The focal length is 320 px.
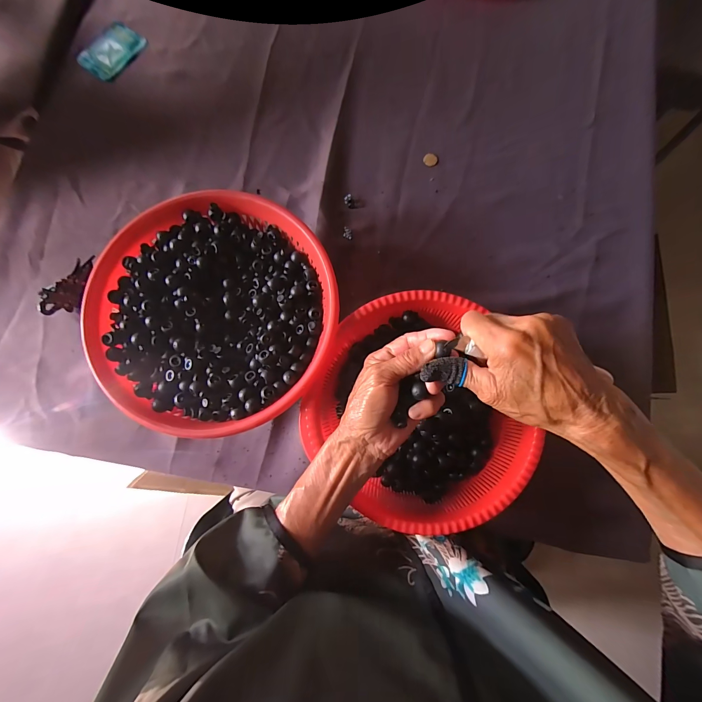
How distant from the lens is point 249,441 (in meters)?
0.395

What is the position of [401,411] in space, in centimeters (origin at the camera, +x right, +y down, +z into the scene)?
(4.3, 5.1, 26.9)

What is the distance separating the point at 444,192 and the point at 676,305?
8.150ft

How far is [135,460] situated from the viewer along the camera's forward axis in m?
0.401

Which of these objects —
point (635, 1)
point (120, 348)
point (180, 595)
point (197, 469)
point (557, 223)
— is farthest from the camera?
point (635, 1)

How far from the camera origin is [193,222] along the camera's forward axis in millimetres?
356

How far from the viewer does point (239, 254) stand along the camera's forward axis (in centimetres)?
36.4

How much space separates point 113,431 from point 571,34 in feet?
2.940

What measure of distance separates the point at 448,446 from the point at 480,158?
41.1 centimetres

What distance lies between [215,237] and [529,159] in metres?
0.455

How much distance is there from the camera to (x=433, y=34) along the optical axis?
0.494 meters

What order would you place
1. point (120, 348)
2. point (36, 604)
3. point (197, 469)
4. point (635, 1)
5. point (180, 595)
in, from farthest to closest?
point (36, 604)
point (635, 1)
point (197, 469)
point (120, 348)
point (180, 595)

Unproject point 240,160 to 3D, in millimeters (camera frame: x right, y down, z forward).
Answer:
(-163, -281, 465)

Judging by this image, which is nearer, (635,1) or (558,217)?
(558,217)

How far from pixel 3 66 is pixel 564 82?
84.7cm

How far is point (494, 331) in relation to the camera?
0.737 feet

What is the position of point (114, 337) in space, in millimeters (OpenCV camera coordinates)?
(-245, -14, 328)

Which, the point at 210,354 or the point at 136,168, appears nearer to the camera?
the point at 210,354

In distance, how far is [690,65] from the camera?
813 mm

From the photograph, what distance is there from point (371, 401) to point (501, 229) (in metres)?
0.344

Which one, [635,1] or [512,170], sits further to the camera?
[635,1]

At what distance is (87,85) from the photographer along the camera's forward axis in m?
0.471

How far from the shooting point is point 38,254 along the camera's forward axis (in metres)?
0.431
